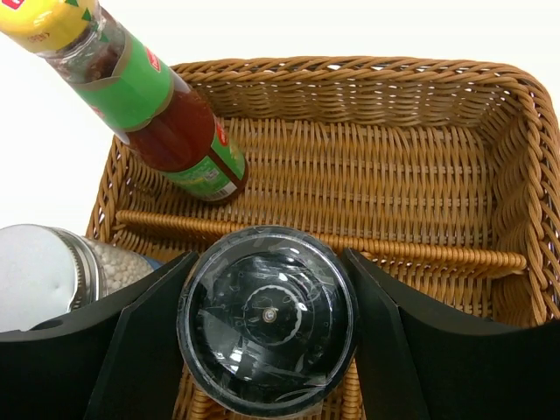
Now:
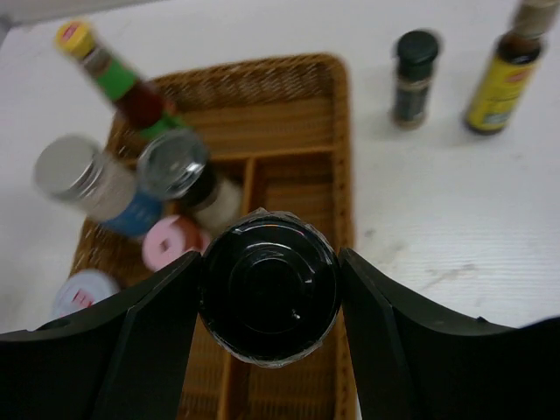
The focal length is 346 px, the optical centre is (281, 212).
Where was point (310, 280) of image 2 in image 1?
moved
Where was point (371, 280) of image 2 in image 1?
on the gripper
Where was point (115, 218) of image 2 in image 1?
hidden
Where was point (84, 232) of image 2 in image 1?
hidden
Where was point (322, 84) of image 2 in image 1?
[473, 112]
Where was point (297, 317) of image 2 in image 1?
moved
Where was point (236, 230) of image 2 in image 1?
moved
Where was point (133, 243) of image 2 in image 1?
hidden
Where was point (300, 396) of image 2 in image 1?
out of view
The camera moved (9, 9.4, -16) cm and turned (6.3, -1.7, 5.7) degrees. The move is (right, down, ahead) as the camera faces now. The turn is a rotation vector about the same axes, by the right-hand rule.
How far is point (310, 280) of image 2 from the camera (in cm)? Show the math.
Match in image 1: it moved, so can't triangulate
Depth ≈ 12.8 cm
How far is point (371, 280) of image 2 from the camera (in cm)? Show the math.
Match in image 1: it moves with the camera, so can't triangulate
Depth ≈ 10.4 cm
